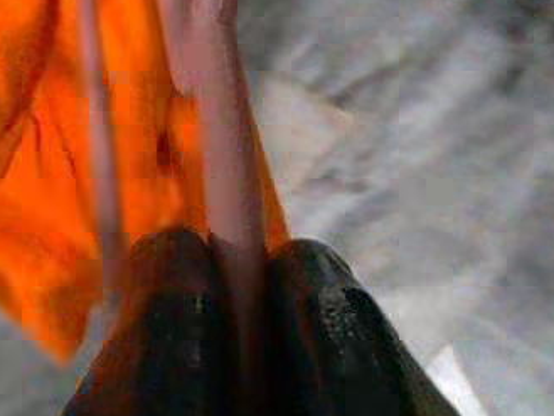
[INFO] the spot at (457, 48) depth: 107.1 cm.
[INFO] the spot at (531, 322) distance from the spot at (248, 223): 80.5 cm.
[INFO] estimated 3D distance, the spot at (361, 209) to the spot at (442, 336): 20.0 cm.
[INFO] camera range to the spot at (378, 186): 95.1 cm.
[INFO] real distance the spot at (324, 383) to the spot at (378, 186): 89.7 cm.
